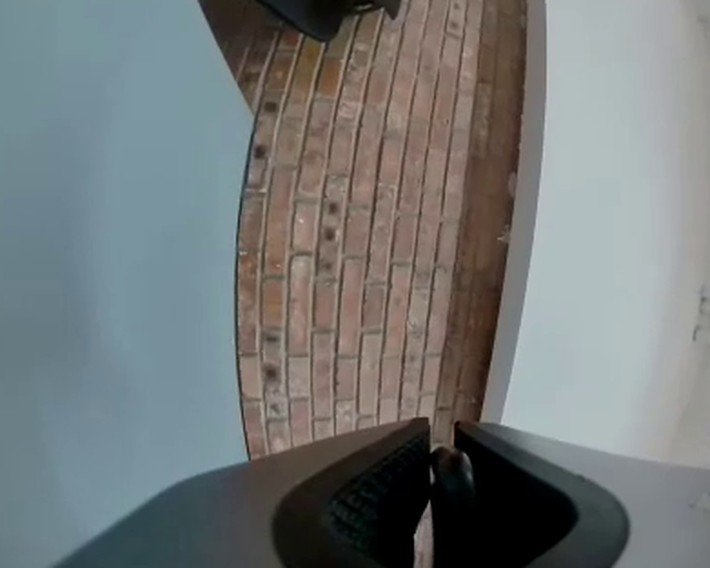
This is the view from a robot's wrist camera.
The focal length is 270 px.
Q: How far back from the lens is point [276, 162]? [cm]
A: 61.5 centimetres
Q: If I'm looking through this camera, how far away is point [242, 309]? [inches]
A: 25.7 inches
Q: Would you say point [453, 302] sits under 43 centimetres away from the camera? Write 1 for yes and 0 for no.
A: 0
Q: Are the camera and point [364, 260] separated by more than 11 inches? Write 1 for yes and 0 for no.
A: 1
